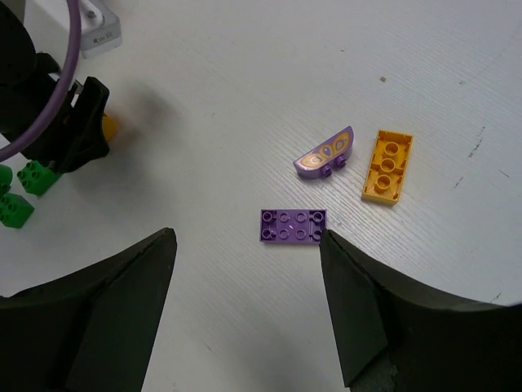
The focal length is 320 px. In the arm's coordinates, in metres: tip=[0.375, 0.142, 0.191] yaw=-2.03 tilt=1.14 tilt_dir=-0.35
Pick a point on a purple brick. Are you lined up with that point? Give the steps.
Purple brick: at (283, 226)
Going straight down, the gripper lands at: (294, 260)
Error right in the image: about -0.008 m
Error up in the image: about 0.030 m
Image right, in the arm's axes = (cos(yaw), sin(yaw)) = (cos(-2.03), sin(-2.03)) = (-0.443, -0.896)
Image up, in the arm's axes = (-sin(yaw), cos(yaw)) = (0.896, -0.443)
Move = error right * image right + error up * image up = -0.008 * (-0.443, -0.896) + 0.030 * (0.896, -0.443) = (0.030, -0.006) m
New position = tip + move = (0.375, 0.142) + (0.030, -0.006) = (0.405, 0.136) m
Length of the move = sqrt(0.030^2 + (-0.006)^2) = 0.031 m
Lined up (within 0.02 m)? 0.031 >= 0.02, so no
